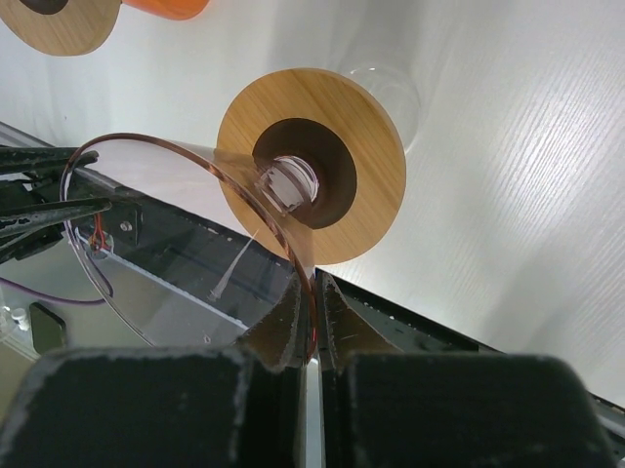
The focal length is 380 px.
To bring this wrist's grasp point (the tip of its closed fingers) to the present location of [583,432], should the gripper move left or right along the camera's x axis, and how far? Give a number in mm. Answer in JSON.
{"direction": "right", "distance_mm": 22}

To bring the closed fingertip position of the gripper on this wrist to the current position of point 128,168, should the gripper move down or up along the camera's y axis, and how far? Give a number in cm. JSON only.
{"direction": "up", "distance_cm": 4.6}

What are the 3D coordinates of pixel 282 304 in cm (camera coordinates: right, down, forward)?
(-0.9, 1.9, 10.6)

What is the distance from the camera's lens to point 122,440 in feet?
0.097

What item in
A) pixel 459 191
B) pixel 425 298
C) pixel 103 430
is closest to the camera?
pixel 103 430

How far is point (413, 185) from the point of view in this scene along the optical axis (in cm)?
35.4

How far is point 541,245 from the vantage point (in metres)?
0.332

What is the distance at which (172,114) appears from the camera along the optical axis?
0.424m

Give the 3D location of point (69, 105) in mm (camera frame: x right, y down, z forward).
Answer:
(-313, -166, 479)

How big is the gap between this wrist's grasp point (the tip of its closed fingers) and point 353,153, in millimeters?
92

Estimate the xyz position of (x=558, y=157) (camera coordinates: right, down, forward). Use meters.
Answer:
(0.190, -0.063, 0.298)

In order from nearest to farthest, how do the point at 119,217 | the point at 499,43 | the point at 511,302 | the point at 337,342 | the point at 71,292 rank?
the point at 337,342 < the point at 119,217 < the point at 499,43 < the point at 511,302 < the point at 71,292

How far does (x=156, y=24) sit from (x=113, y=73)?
0.088 m

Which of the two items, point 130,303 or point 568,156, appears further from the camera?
point 568,156

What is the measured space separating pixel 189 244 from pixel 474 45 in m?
0.254

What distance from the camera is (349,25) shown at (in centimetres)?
31.5

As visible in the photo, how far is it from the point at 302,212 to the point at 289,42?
7.97 inches

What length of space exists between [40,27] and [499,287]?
1.399 feet

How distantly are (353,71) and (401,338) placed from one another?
0.287 meters

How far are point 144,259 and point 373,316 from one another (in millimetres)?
298

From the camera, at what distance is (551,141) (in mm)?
296

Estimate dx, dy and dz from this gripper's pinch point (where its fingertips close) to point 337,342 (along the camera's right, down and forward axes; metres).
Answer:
(0.005, 0.005, -0.069)

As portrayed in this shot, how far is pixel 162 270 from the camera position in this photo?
0.635 ft

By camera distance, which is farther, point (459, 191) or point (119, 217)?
point (459, 191)

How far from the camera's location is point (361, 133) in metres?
0.206

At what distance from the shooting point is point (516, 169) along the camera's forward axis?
12.35 inches

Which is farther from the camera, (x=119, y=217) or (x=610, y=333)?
(x=610, y=333)
